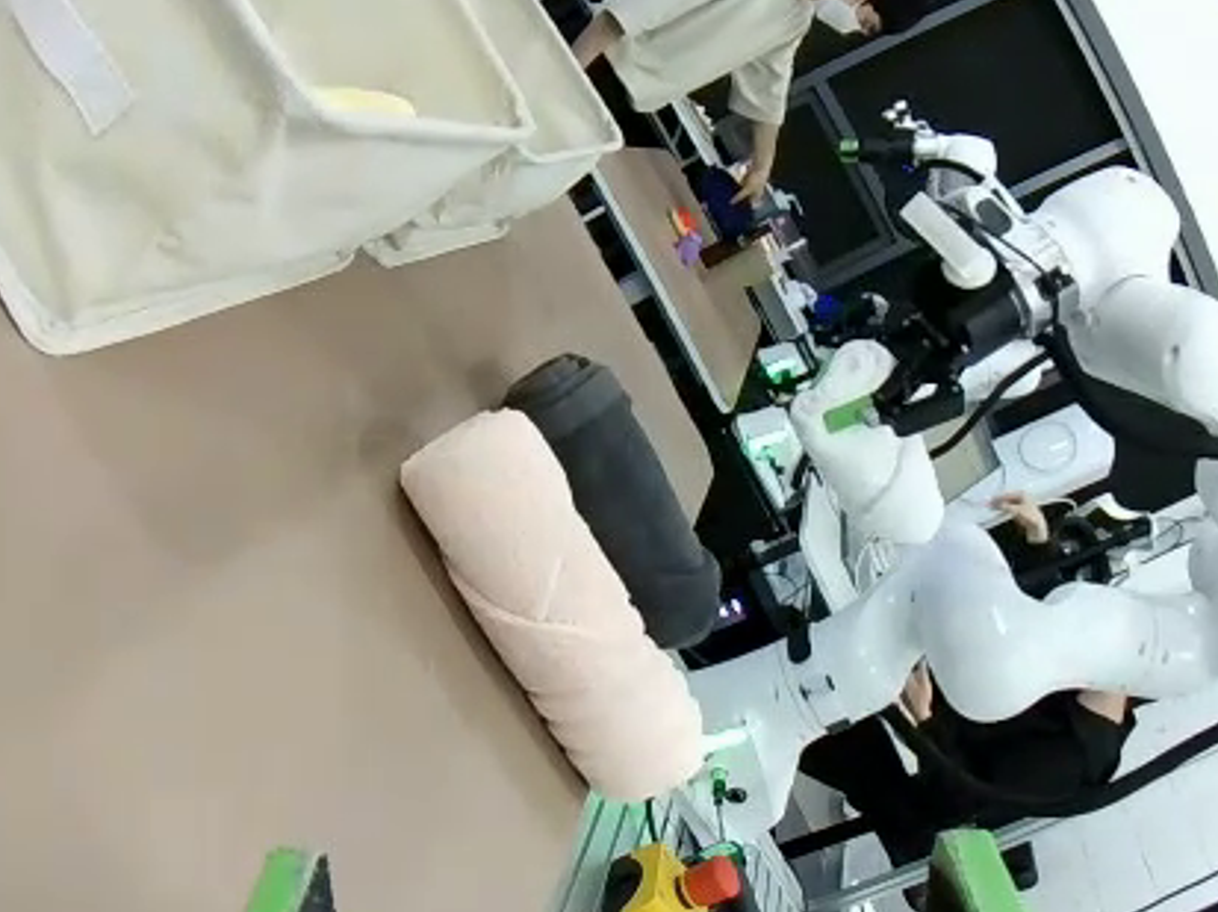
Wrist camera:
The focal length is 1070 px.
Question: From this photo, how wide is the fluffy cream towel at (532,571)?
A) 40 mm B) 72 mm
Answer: B) 72 mm

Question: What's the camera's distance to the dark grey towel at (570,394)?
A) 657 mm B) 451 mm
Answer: A) 657 mm

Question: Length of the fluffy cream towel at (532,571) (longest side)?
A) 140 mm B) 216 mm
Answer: B) 216 mm

